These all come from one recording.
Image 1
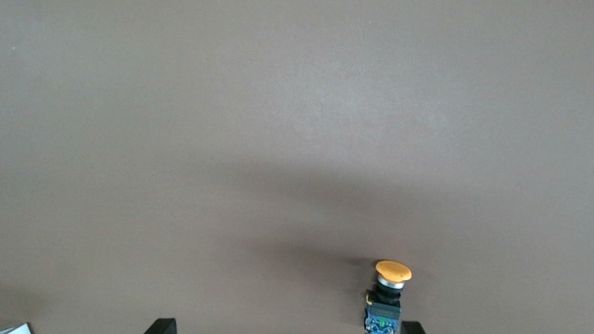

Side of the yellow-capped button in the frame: right.
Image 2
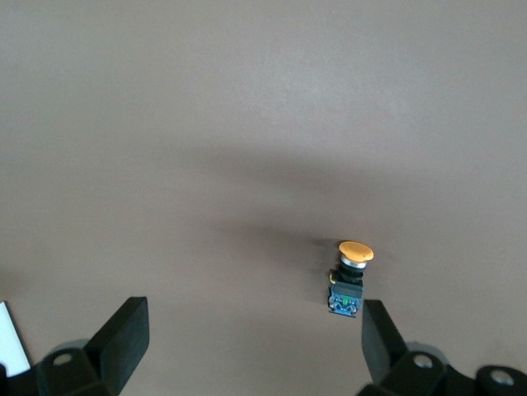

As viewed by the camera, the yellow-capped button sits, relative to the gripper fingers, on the right.
